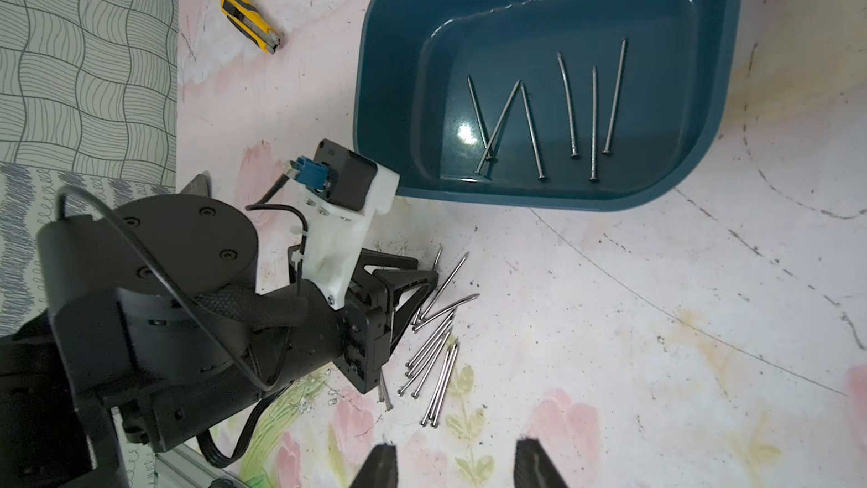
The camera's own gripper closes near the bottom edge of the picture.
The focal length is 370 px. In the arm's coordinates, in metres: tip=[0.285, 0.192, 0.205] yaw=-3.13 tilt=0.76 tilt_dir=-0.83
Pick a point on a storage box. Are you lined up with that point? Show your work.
Storage box: pixel (386, 97)
Going straight down, the gripper lands at: (603, 349)
Offset right in the picture ≈ -0.162 m
Offset up in the picture ≈ 0.189 m
Picture right, in the arm's axes = (cos(yaw), sin(yaw)) = (cos(-3.13), sin(-3.13)) = (-1.000, -0.012)
Picture up, in the arm's axes = (-sin(yaw), cos(yaw)) = (0.012, -1.000)
Move = offset right × picture right + offset up × picture up = -0.162 × (-1.000, -0.012) + 0.189 × (0.012, -1.000) = (0.164, -0.187) m
Goal = tip + move = (0.285, 0.192) + (0.164, -0.187) = (0.449, 0.005) m
Distance to move = √(0.164² + (-0.187)²) = 0.249 m
Lined up (within 0.02 m)? 0.249 ≥ 0.02, so no
